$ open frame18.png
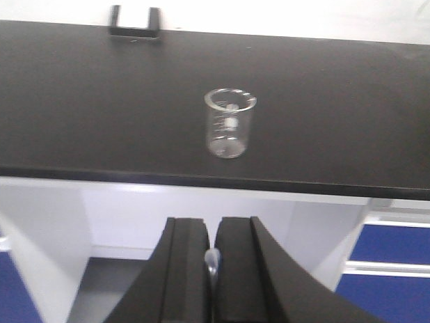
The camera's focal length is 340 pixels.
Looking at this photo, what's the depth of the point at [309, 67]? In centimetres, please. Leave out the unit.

90

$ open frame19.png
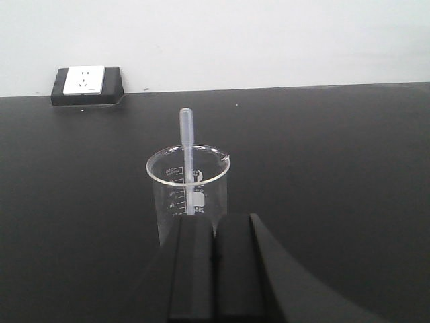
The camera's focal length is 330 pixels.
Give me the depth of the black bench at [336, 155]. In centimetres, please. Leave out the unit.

50

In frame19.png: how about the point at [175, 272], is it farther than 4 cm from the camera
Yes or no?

Yes.

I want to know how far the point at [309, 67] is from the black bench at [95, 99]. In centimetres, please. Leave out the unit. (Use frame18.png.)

54

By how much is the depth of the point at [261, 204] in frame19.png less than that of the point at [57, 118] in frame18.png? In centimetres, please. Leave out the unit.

24

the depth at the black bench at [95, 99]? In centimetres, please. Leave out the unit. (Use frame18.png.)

69

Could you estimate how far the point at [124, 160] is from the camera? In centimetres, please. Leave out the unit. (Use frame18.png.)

54

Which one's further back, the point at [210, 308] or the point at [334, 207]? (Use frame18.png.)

point at [334, 207]

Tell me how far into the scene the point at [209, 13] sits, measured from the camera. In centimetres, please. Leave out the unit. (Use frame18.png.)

107

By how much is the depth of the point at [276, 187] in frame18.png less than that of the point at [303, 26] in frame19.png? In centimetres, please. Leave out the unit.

26

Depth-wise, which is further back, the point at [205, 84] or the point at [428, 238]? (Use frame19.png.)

point at [205, 84]

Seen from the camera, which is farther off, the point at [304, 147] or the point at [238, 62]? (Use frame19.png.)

point at [238, 62]

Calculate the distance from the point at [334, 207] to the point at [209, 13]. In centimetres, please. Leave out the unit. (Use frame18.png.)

71

